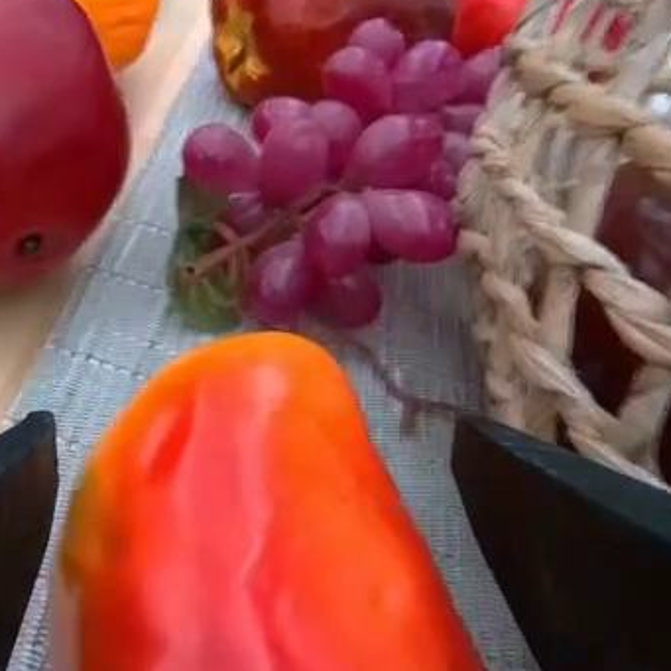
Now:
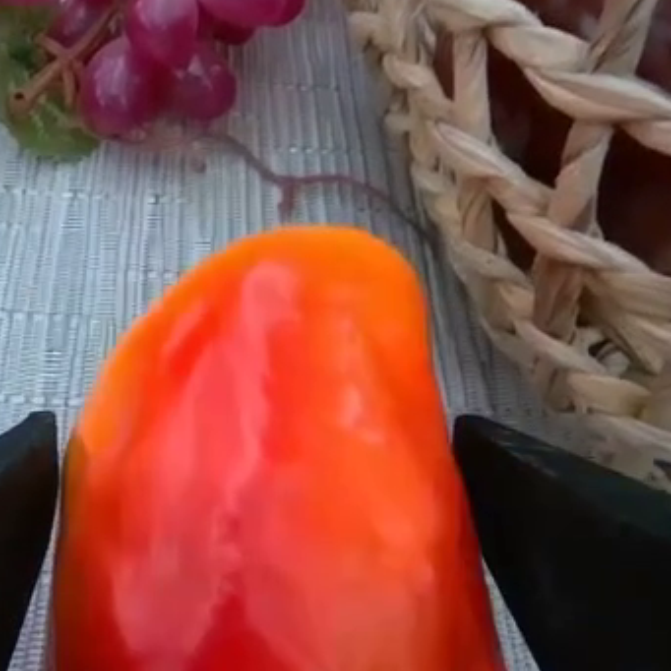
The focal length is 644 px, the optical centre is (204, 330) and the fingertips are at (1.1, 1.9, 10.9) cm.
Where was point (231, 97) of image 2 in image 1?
[375, 314]
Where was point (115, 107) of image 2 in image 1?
[275, 299]
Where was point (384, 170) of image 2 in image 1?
[479, 392]
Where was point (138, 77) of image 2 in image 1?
[302, 279]
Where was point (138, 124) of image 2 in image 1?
[288, 317]
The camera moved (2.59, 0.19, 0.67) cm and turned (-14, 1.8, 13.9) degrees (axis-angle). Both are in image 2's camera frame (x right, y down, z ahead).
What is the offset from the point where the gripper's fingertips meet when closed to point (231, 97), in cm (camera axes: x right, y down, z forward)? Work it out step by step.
Match in image 1: (375, 314)
Lens distortion: small
Corrected for the turn = (375, 314) rotated by (14, -1.8, -13.9) degrees = (332, 114)
Parallax in x = 332 - 231 = 101 px
Pixels from centre = 332 - 204 = 128 px
Depth = (focal length × move right - pixels from centre × move ahead) / parallax = (644 × 2.59 - 128 × 0.67) / 101 = (1667.96 - 85.76) / 101 = 1582.2 / 101 = 15.7 cm
Right of the camera = (x - centre x) × depth / focal length = (231 - 204) × 15.7 / 644 = 0.7 cm
Down from the camera = (y - centre y) × depth / focal length = (97 - 330) × 15.7 / 644 = -5.7 cm
Offset = (right, down, depth) - fingertips = (0.7, -5.7, 15.7) - (1.1, 1.9, 10.9) = (-0.4, -7.6, 4.8) cm
Between the fingers? no
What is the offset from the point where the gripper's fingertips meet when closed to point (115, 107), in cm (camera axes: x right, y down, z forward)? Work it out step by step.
Match in image 1: (275, 299)
Lens distortion: small
Corrected for the turn = (275, 299) rotated by (14, -1.8, -13.9) degrees = (228, 123)
Parallax in x = 228 - 115 = 113 px
Pixels from centre = 228 - 204 = 24 px
Depth = (focal length × move right - pixels from centre × move ahead) / parallax = (644 × 2.59 - 24 × 0.67) / 113 = (1667.96 - 16.08) / 113 = 1651.88 / 113 = 14.6 cm
Right of the camera = (x - centre x) × depth / focal length = (115 - 204) × 14.6 / 644 = -2.0 cm
Down from the camera = (y - centre y) × depth / focal length = (107 - 330) × 14.6 / 644 = -5.1 cm
Offset = (right, down, depth) - fingertips = (-2.0, -5.1, 14.6) - (1.1, 1.9, 10.9) = (-3.1, -7.0, 3.7) cm
Between the fingers? no
